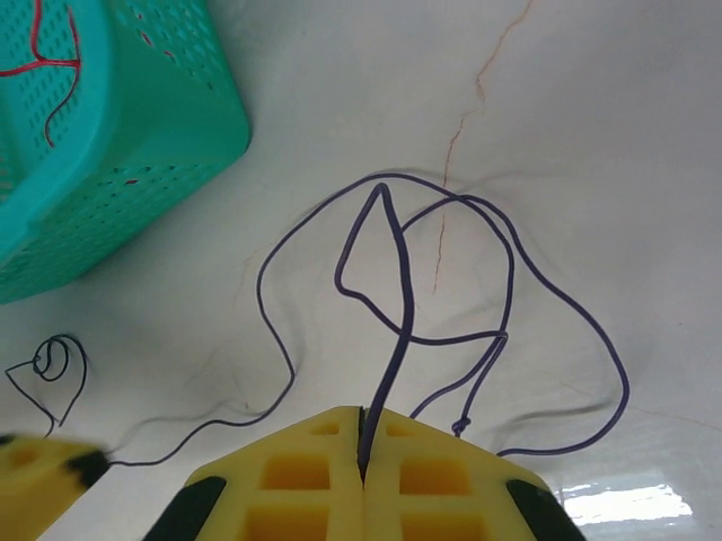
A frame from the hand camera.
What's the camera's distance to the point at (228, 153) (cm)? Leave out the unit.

21.5

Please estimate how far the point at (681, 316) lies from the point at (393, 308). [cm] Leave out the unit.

10.4

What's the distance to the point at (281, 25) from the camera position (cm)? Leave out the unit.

21.7

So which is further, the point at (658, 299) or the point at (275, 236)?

point at (275, 236)

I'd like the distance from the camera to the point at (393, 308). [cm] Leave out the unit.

19.4

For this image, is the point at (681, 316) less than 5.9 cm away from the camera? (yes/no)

No.

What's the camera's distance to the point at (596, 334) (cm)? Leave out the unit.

15.7

